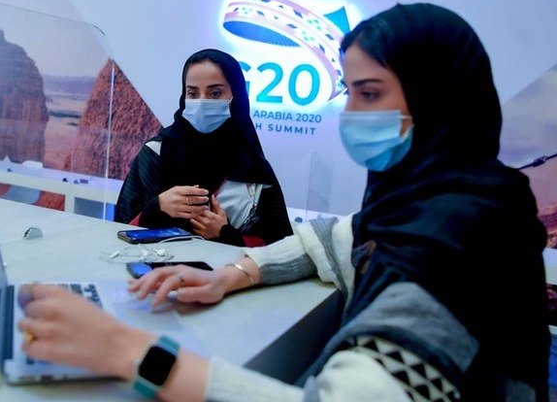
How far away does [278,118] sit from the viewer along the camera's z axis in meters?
2.66

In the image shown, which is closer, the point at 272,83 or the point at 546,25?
the point at 546,25

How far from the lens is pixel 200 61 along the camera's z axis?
171cm

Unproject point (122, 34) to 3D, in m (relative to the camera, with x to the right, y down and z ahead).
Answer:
(-1.04, -1.12, 3.06)

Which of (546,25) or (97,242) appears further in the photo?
(546,25)

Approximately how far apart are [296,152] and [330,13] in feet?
2.53

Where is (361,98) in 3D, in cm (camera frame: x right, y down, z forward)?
(15, -19, 86)

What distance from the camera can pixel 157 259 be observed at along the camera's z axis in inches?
41.5

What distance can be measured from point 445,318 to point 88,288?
1.87 ft

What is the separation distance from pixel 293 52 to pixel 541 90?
1248 millimetres

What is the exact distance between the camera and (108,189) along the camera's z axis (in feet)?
9.98

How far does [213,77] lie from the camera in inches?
66.4

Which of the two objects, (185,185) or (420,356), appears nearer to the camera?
(420,356)

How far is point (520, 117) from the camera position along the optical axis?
7.17 feet

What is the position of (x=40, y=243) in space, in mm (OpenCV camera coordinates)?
(-567, 100, 1072)

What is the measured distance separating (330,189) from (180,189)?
1.08 metres

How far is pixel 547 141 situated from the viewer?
213 cm

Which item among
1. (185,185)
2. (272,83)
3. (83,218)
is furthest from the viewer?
(272,83)

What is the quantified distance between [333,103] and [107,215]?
63.0 inches

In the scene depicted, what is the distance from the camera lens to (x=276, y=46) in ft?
8.65

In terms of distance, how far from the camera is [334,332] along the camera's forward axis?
1016mm

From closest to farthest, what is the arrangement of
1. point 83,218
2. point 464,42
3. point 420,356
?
1. point 420,356
2. point 464,42
3. point 83,218

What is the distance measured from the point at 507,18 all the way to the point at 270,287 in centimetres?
191
